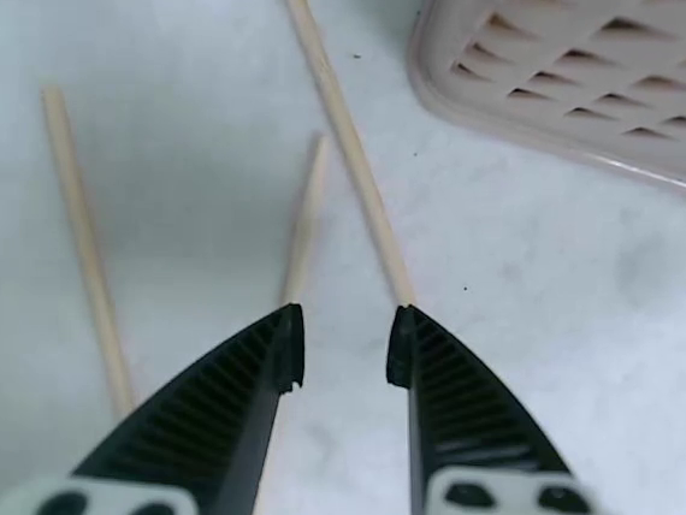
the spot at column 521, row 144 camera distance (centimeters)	17.7
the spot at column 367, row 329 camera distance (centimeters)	17.6
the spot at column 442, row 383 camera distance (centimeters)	10.6
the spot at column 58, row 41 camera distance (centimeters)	17.5
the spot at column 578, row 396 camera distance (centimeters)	17.7
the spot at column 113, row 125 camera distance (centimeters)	17.5
